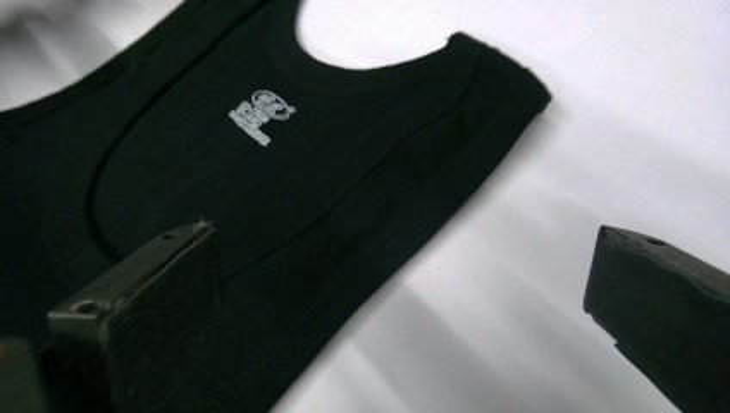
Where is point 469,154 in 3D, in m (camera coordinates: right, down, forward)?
(0.040, -0.021, 0.142)

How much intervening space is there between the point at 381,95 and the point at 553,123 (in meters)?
0.070

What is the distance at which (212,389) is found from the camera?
125mm

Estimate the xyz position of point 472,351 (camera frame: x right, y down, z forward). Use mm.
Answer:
(34, 45, 115)

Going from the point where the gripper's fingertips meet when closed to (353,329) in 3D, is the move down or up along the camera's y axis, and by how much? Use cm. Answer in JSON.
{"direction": "down", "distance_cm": 3.3}

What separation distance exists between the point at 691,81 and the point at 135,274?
0.616 ft

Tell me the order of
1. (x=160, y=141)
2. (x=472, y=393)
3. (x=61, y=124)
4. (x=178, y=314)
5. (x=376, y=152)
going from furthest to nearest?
(x=61, y=124) > (x=160, y=141) > (x=376, y=152) > (x=472, y=393) > (x=178, y=314)

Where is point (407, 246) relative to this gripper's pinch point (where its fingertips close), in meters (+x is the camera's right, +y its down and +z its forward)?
(0.006, 0.005, 0.019)

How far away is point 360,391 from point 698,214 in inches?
4.79

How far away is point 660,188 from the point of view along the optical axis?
125 millimetres

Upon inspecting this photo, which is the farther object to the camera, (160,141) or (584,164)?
(160,141)

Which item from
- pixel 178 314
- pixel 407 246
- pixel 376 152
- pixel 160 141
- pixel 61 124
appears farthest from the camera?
pixel 61 124

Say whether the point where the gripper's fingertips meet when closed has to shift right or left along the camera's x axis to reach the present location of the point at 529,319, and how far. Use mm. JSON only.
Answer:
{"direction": "right", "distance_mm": 43}

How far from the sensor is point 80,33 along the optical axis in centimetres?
24.0

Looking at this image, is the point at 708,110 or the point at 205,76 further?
the point at 205,76

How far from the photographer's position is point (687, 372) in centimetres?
6.5

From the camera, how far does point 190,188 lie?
16.4 centimetres

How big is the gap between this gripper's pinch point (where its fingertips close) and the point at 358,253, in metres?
0.026

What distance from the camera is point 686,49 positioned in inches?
5.70

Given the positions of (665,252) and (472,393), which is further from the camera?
(472,393)

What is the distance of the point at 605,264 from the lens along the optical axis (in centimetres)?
8.4

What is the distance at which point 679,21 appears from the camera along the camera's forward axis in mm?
151

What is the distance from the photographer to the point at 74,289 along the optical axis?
0.491 ft

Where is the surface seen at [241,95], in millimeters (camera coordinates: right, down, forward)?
(-60, -55, 182)

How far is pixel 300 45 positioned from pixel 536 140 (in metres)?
0.123

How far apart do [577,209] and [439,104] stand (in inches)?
2.61

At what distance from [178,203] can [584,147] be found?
0.165 metres
